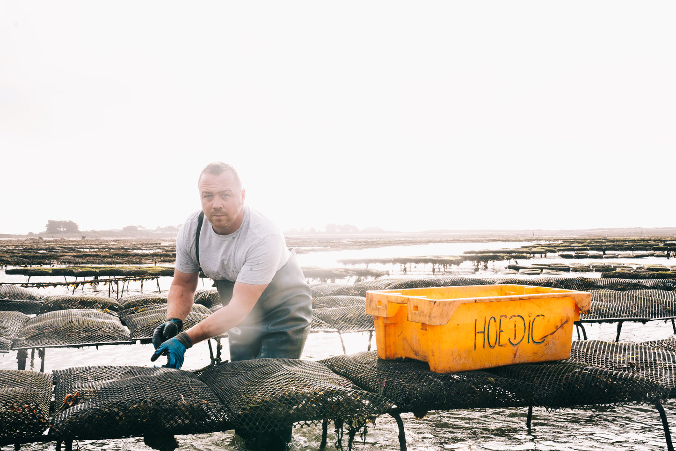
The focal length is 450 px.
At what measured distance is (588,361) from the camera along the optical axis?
3.72 meters

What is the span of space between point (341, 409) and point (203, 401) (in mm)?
888

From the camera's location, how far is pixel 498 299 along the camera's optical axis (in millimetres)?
3469

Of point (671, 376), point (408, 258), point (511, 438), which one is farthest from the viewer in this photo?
point (408, 258)

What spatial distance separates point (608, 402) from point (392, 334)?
164 centimetres

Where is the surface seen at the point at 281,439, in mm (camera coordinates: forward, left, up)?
(3191, 405, -1534)

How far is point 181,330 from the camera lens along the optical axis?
12.7 ft

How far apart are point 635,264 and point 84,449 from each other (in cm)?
3168

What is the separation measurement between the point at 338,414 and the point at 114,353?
6.52 meters

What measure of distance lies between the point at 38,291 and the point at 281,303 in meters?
17.7

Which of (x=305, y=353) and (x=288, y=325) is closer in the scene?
(x=288, y=325)

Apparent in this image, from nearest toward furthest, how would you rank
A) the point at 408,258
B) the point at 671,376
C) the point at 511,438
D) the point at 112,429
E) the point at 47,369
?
the point at 112,429, the point at 671,376, the point at 511,438, the point at 47,369, the point at 408,258

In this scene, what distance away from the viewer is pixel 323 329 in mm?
6234

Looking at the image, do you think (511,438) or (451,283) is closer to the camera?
(511,438)

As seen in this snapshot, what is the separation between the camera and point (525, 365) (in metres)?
3.53

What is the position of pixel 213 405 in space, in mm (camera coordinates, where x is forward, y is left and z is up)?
(2854, 797, -1150)

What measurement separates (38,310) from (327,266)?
1907cm

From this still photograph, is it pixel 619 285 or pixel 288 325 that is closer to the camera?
pixel 288 325

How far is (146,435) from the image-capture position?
269 cm

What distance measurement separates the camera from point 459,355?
3379 mm

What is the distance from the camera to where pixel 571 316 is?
3.71m

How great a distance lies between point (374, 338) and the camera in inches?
361

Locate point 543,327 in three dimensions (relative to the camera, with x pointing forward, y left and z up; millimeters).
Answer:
(3611, -1664, -823)
